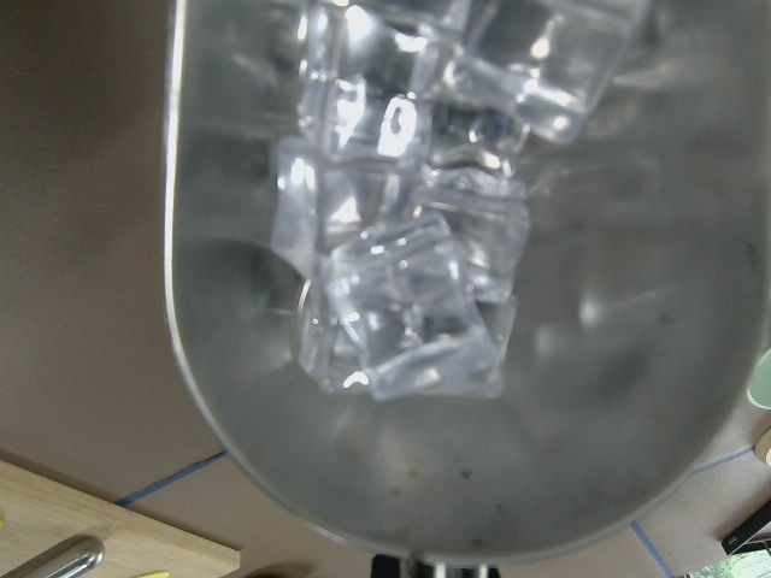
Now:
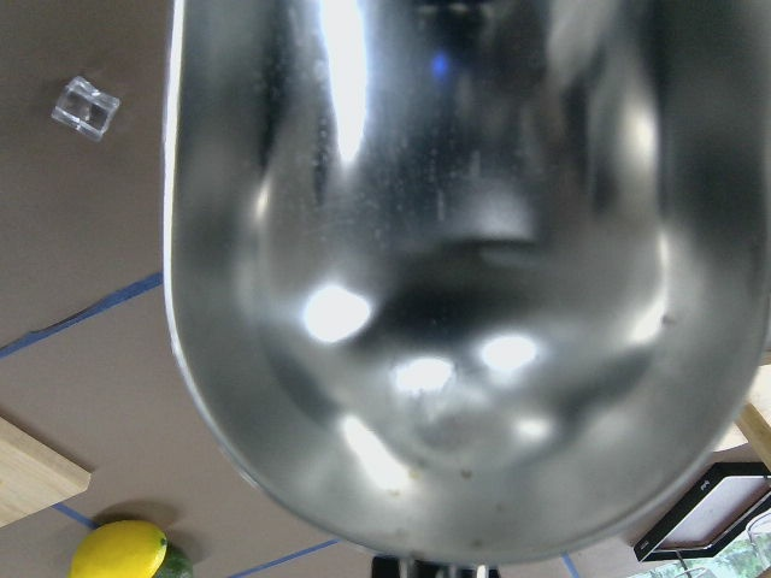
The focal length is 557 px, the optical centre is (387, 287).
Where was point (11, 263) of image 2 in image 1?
[178, 420]
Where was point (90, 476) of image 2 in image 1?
[239, 554]
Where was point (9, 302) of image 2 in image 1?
[175, 446]
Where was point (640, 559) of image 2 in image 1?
[729, 551]
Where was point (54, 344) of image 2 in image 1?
[212, 469]
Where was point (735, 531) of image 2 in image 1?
out of view
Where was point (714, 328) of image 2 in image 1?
out of view
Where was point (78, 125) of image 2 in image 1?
hidden
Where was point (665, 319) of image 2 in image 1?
out of view
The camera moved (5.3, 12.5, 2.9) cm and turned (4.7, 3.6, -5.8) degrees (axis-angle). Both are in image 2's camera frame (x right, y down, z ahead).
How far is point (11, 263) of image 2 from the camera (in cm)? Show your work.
Match in image 1: (178, 420)
Lens distortion: small
Corrected for the turn = (178, 420) rotated by (-4.7, -3.6, 5.8) degrees = (116, 449)
Shift in y = 449 − 263 = 186 px
Pixels from centre = 449 − 287 = 162 px
Depth = (focal length × move down − pixels from centre × move ahead) ÷ shift = (557 × 12.5 − 162 × 2.9) ÷ 186 = (6962.5 − 469.8) ÷ 186 = 6492.7 ÷ 186 = 34.9 cm
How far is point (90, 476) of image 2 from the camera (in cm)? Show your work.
Match in image 1: (239, 554)
Lens distortion: small
Corrected for the turn = (239, 554) rotated by (-4.7, -3.6, 5.8) degrees = (163, 599)
Shift in y = 599 − 476 = 123 px
Pixels from centre = 599 − 287 = 312 px
Depth = (focal length × move down − pixels from centre × move ahead) ÷ shift = (557 × 12.5 − 312 × 2.9) ÷ 123 = (6962.5 − 904.8) ÷ 123 = 6057.7 ÷ 123 = 49.2 cm
